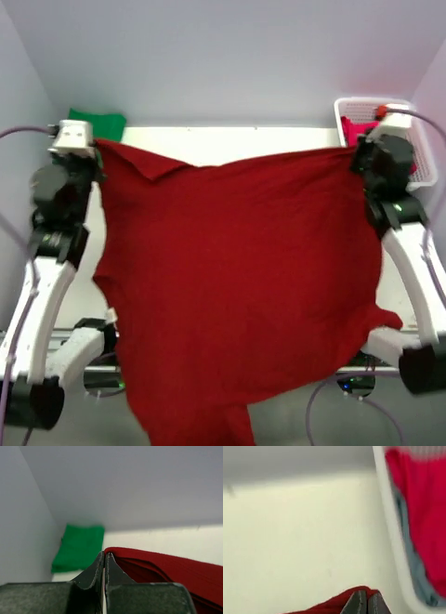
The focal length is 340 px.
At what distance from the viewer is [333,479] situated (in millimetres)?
644

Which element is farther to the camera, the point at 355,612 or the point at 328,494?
the point at 328,494

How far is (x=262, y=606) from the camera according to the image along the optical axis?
0.523 metres

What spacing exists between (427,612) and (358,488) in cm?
32.1

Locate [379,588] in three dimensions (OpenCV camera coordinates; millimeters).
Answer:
(71, 92, 518)

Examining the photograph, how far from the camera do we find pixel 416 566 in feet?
1.549

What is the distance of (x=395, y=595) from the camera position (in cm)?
50.7

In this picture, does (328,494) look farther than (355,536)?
Yes

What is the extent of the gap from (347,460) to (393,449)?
0.087 meters

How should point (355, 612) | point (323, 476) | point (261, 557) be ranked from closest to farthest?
point (355, 612), point (261, 557), point (323, 476)

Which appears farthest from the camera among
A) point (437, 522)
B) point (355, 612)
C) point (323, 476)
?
point (323, 476)

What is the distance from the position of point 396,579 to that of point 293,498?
0.254 m

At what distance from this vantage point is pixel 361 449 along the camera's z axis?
59.7 cm

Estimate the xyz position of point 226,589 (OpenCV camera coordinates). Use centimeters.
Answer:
(-17.1, 9.5, 55.0)

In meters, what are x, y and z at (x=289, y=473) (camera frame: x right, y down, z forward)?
(-0.078, -0.101, 0.626)

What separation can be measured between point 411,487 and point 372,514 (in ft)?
0.312

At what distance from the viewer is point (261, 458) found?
0.596 m

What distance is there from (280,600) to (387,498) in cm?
22.7

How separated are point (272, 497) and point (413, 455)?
0.270 metres

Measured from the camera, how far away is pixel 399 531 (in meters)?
0.460

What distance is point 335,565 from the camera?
55.3 centimetres

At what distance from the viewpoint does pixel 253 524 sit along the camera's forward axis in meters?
0.625
